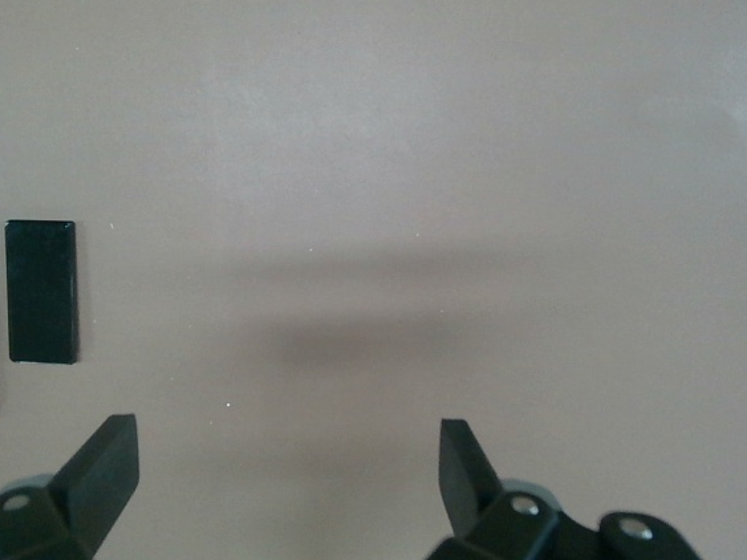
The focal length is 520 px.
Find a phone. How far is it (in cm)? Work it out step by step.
Pixel: (41, 292)
Endpoints: (39, 221), (44, 363)
Apparent span = sqrt((44 - 39)**2 + (363 - 221)**2) = 142 px
True span ~ 15.6 cm
Depth = focal length * true span / apparent span = 520 * 15.6 / 142 = 57.1 cm
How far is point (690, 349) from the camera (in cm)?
55.9
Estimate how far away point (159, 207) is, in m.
0.544
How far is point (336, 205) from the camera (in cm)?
54.3
